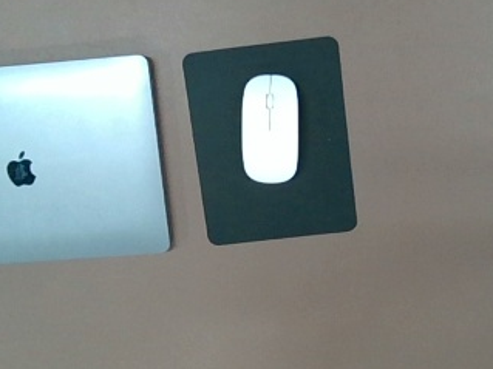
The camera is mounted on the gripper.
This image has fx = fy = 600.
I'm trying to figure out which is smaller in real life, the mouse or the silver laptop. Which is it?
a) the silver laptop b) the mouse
b
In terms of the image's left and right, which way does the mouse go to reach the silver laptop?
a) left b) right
a
